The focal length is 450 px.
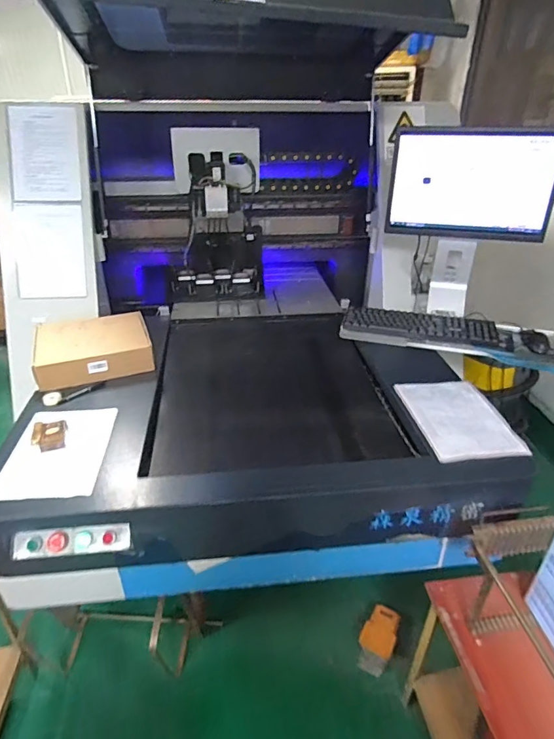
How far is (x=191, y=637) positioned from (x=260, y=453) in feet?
2.761

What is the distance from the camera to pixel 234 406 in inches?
52.45

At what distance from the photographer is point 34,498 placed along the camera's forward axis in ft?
3.027

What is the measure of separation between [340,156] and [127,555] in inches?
63.73

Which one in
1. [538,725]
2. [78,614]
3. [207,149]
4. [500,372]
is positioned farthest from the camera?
[500,372]

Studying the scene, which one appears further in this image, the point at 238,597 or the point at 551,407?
the point at 551,407

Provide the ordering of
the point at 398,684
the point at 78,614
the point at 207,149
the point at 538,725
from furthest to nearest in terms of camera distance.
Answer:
the point at 207,149 > the point at 78,614 > the point at 398,684 > the point at 538,725

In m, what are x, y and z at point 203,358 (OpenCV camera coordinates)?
(-0.251, -0.037, 1.520)

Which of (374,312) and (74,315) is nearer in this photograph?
(374,312)

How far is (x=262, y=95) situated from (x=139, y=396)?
3.960 feet

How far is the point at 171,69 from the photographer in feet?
4.885

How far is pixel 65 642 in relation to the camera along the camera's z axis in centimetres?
148.1

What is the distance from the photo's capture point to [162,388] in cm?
136.5

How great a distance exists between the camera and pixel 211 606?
5.092ft

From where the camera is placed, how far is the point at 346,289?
2138 mm

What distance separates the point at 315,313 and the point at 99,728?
4.863 ft

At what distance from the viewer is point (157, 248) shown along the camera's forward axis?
1924 mm

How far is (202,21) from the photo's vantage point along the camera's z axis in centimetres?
133.4

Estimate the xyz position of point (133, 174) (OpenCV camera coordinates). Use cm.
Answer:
(-69.3, -93.9, 212.6)

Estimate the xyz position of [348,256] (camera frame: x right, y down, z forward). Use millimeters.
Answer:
(331, -522, 2060)

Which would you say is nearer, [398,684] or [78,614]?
[398,684]

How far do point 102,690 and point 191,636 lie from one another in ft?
0.949

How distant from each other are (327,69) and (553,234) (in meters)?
1.311
